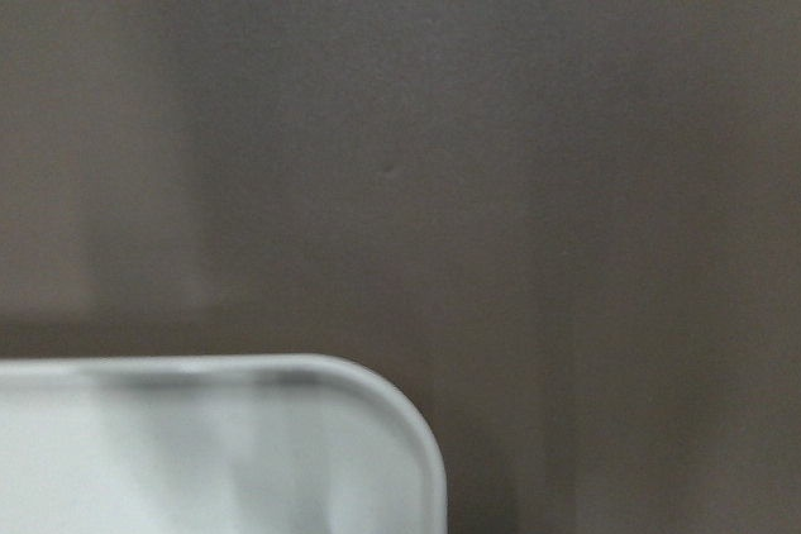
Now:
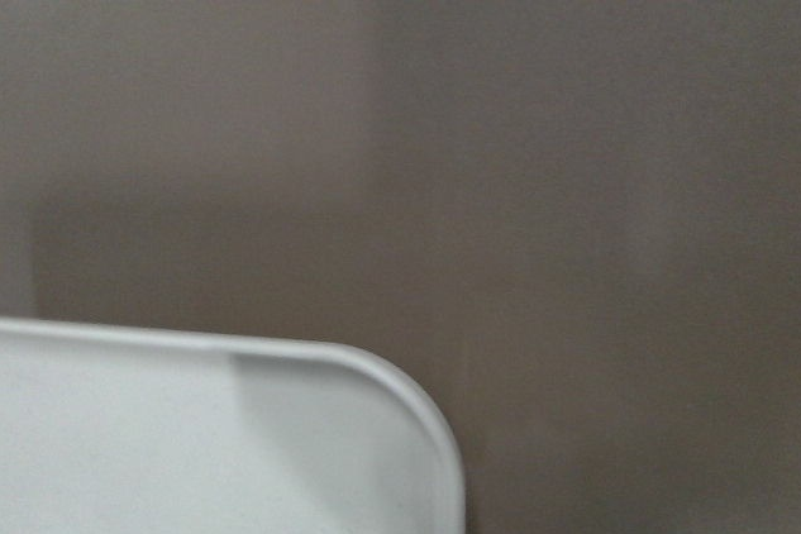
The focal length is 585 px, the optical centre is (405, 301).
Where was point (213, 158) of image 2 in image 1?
out of view
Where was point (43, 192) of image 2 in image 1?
out of view
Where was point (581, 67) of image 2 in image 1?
out of view
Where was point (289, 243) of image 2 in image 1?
out of view
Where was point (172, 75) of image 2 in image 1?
out of view
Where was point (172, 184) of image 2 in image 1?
out of view
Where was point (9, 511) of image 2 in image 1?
out of view
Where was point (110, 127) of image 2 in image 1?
out of view
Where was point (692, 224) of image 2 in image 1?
out of view
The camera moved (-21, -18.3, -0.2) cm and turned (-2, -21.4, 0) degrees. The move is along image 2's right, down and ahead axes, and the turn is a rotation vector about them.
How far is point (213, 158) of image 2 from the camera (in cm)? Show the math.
Match in image 1: out of view, so can't triangulate
Depth ≈ 22.5 cm
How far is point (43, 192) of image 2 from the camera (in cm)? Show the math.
Match in image 1: out of view, so can't triangulate
Depth ≈ 26.2 cm
